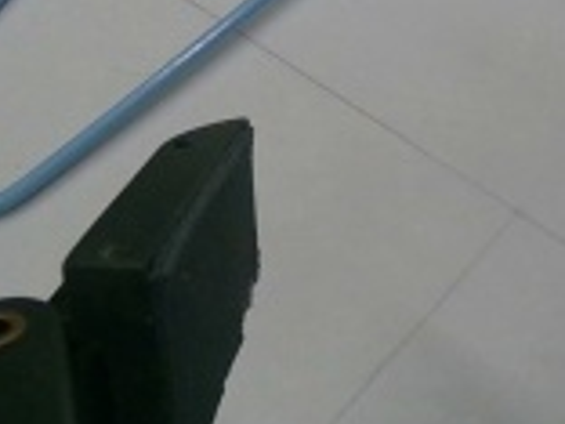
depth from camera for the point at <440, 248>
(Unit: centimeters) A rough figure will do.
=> about 17 centimeters
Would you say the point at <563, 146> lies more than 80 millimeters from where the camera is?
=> yes
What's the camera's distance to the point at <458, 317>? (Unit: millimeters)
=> about 165 millimeters
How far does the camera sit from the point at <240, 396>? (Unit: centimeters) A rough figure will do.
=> about 17 centimeters
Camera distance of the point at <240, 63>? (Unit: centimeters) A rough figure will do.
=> about 21 centimeters
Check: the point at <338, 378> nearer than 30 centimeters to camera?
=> yes
